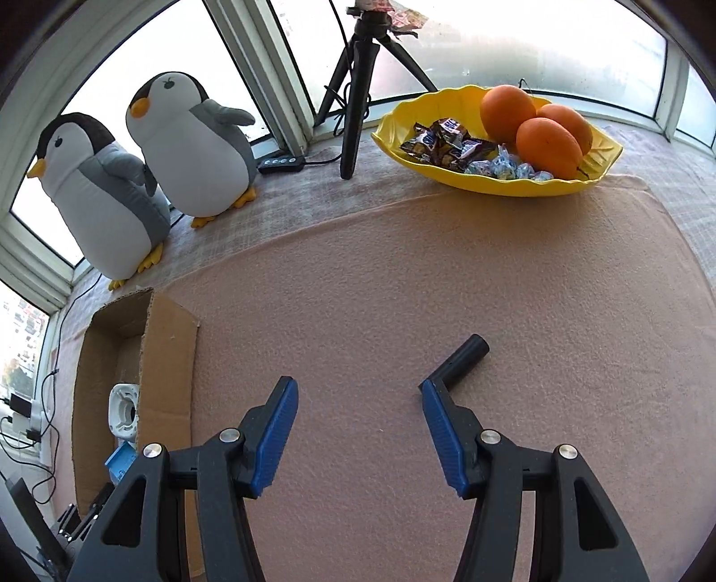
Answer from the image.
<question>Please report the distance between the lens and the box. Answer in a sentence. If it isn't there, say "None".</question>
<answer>From where the picture was taken, the box is about 18.8 cm away.</answer>
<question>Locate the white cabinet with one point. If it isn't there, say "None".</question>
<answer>None</answer>
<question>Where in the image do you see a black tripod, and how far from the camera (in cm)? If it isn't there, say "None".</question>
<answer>(358, 90), 21.3 cm</answer>
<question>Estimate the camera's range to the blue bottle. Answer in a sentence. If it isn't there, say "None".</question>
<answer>None</answer>
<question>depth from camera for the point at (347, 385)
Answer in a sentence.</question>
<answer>The distance between the lens and the point at (347, 385) is 18.9 cm.</answer>
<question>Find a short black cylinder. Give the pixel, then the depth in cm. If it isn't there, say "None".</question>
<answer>(461, 358), 16.5 cm</answer>
